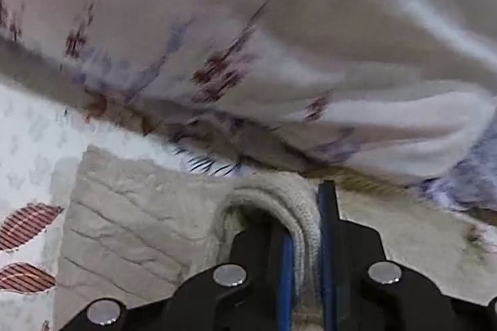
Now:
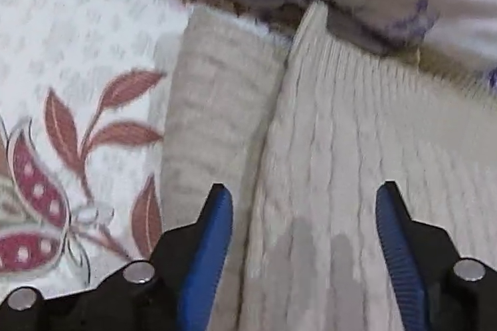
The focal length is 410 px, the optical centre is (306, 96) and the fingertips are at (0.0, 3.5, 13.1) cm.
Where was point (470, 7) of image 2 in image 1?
[401, 133]
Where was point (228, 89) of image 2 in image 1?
[121, 239]
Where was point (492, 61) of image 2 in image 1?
[423, 177]
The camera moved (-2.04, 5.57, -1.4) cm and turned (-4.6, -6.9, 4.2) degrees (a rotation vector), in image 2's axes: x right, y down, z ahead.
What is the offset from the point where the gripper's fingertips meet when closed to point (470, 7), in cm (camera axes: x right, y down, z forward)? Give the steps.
Match in image 1: (401, 133)
Lens distortion: too large to triangulate
Depth by eye ≈ 25.0 cm
Right of the camera ≈ 10.8 cm
Down from the camera ≈ -5.8 cm
Offset = (right, down, depth) − fingertips = (10.8, -5.8, 25.0) − (0.0, 3.5, 13.1) = (10.8, -9.3, 11.9) cm
If I closed now, would that point be between the fingertips? no
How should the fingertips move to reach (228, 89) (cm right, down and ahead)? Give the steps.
Match in image 1: (121, 239)
Lens distortion: too large to triangulate
Depth by eye ≈ 17.2 cm
Right of the camera = (x − centre x) × depth ÷ focal length = (228 − 306) × 17.2 ÷ 410 = -3.3 cm
Down from the camera = (y − centre y) × depth ÷ focal length = (89 − 96) × 17.2 ÷ 410 = -0.3 cm
Offset = (right, down, depth) − fingertips = (-3.3, -0.3, 17.2) − (0.0, 3.5, 13.1) = (-3.3, -3.8, 4.1) cm
If I closed now, would that point be between the fingertips? no
